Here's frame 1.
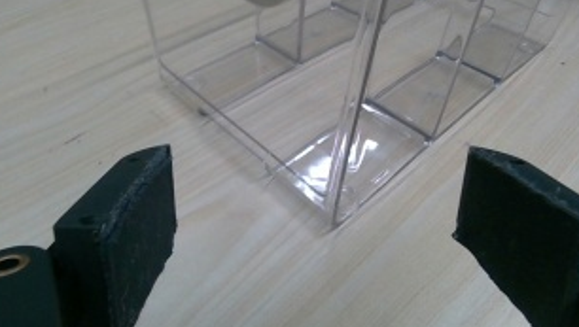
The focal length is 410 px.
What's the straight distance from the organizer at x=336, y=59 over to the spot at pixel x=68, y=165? 17.9 centimeters.
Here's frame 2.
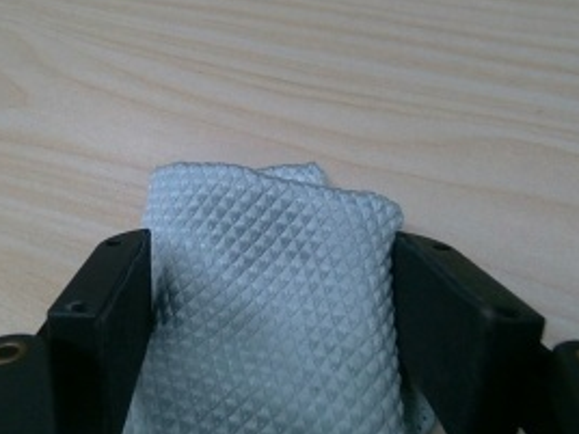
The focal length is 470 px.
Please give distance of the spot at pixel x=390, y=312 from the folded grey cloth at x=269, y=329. 2.3 centimeters.
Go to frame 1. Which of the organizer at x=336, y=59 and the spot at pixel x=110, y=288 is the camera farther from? The organizer at x=336, y=59.
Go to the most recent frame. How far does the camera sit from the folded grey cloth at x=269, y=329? 8.4 centimeters.
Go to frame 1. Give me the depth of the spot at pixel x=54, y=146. 22.3 centimeters.
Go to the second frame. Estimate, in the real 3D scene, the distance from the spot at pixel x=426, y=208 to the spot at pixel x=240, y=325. 6.4 centimeters.
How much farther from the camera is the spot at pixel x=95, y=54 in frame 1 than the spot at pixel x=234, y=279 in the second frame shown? 19.1 centimeters.
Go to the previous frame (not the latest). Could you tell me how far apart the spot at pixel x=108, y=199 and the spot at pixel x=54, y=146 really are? 17.9 centimeters.
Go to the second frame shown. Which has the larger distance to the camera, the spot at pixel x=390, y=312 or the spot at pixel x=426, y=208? The spot at pixel x=426, y=208.
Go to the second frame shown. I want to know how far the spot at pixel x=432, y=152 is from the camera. 13.5 centimeters.
